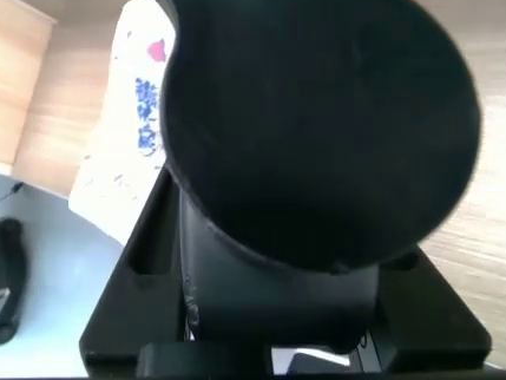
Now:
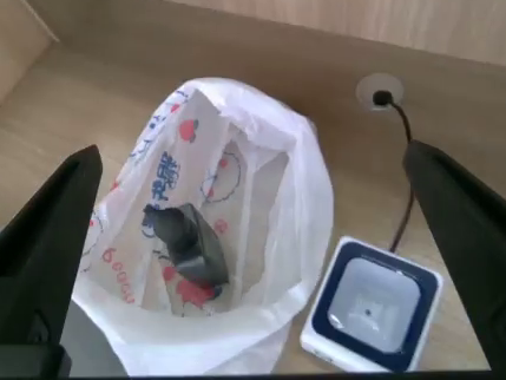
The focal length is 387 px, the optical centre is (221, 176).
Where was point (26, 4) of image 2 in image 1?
[16, 0]
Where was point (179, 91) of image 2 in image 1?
[124, 17]
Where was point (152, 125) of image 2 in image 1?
[116, 57]
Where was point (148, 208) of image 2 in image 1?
[139, 131]
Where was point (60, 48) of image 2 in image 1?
[60, 27]
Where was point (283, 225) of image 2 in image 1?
hidden
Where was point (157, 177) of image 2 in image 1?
[138, 102]
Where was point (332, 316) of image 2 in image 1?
hidden
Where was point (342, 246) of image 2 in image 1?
hidden
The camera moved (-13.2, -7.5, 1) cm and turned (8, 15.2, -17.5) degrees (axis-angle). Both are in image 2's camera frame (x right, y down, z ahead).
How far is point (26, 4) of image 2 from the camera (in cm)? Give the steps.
In image 1: (16, 0)
Lens distortion: small
With the camera's turn undone = (16, 0) rotated by (-8, -15.2, 17.5) degrees = (-51, -37)
Disparity in x = -51 − 26 = -77 px
Pixels from centre = -51 − 221 = -272 px
Depth = (focal length × move right − pixels from centre × move ahead) ÷ disparity = (387 × (-13.2) − (-272) × 1) ÷ (-77) = (-5108.4 − (-272)) ÷ (-77) = -4836.4 ÷ (-77) = 62.8 cm
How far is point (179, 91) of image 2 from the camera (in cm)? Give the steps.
In image 1: (124, 17)
Lens distortion: small
With the camera's turn undone = (124, 17) rotated by (-8, -15.2, 17.5) degrees = (63, 28)
Disparity in x = 63 − 179 = -116 px
Pixels from centre = 63 − 221 = -158 px
Depth = (focal length × move right − pixels from centre × move ahead) ÷ disparity = (387 × (-13.2) − (-158) × 1) ÷ (-116) = (-5108.4 − (-158)) ÷ (-116) = -4950.4 ÷ (-116) = 42.7 cm
